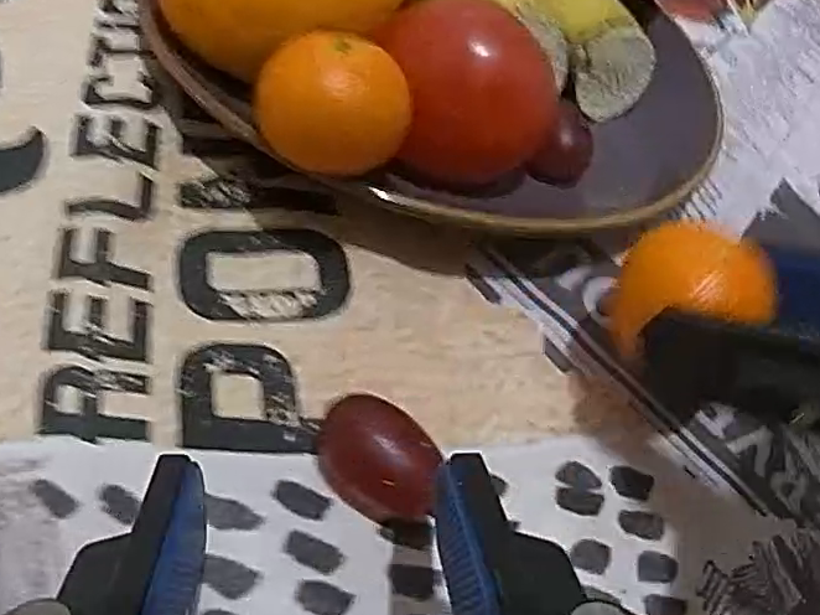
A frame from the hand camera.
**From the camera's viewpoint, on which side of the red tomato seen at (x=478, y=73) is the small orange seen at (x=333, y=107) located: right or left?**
left

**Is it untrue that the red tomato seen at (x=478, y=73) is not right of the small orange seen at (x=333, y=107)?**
yes

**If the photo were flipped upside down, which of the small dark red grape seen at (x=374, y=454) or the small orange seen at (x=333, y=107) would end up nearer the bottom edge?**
the small orange

